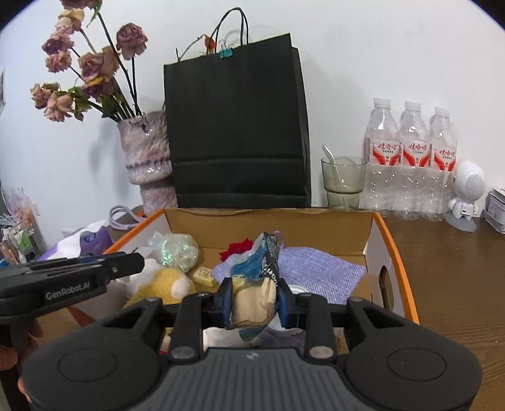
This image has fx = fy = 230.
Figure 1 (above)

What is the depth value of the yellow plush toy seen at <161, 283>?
220 mm.
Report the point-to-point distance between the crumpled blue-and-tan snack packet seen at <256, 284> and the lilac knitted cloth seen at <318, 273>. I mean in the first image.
100 mm.
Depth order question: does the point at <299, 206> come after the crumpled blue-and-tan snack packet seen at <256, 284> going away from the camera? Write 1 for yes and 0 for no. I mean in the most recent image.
1
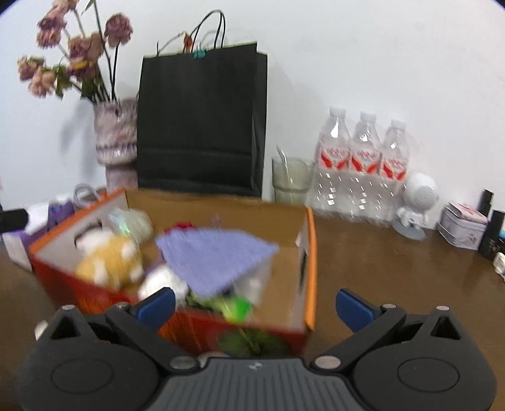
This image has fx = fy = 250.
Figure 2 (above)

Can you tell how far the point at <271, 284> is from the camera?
301 mm.
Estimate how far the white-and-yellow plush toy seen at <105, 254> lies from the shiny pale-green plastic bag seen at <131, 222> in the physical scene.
99 mm.
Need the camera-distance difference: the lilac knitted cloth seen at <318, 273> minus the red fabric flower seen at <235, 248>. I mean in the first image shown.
-97 mm.
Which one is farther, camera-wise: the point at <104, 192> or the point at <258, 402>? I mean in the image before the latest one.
The point at <104, 192>.
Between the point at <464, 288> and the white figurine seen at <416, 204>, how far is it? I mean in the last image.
199 mm.
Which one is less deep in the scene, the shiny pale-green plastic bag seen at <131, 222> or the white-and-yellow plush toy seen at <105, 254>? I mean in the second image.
The white-and-yellow plush toy.
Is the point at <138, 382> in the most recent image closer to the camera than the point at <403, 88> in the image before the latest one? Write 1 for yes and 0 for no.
1
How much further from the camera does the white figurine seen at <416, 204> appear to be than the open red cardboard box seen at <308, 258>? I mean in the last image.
179 mm.
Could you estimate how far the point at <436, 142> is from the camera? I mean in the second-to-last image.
307 mm.
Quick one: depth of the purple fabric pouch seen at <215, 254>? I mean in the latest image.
265 mm.
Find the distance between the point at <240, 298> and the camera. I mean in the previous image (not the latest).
116 mm.
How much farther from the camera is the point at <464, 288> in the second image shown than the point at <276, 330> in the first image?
116 mm.
